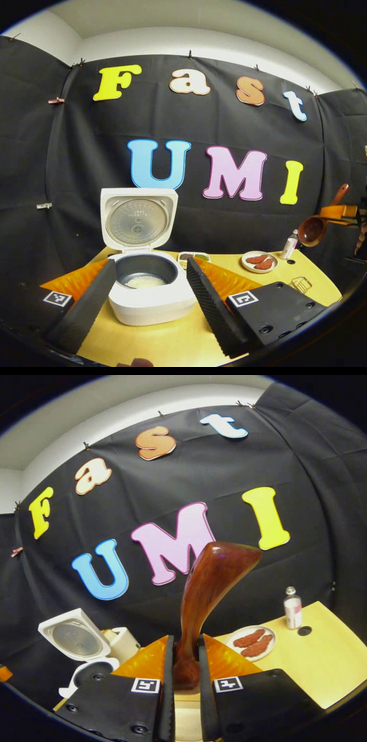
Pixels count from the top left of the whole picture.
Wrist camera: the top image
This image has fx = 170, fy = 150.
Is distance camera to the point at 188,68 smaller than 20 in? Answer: No.
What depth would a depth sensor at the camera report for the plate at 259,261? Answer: 26.5 in.
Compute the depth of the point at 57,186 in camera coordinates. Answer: 29.6 in.
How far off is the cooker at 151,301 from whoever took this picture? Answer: 10.3 in.
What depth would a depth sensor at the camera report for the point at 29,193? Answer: 22.7 in.
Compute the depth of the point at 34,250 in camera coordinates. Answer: 22.0 in.
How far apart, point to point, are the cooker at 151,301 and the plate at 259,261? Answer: 25.0 in.
